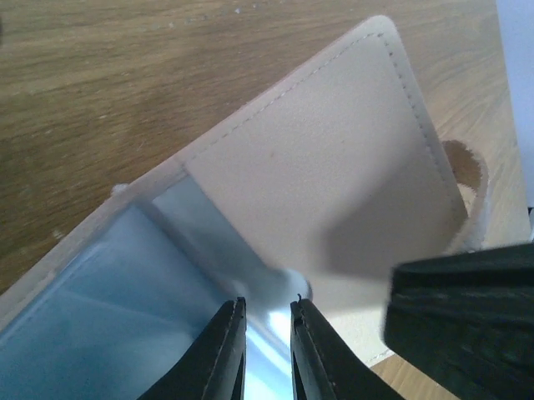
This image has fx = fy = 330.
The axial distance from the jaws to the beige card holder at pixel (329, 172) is 0.009m.
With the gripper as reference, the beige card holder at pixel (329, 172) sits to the right.
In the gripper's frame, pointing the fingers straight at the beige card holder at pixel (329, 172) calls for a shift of 0.016m right and 0.042m up.
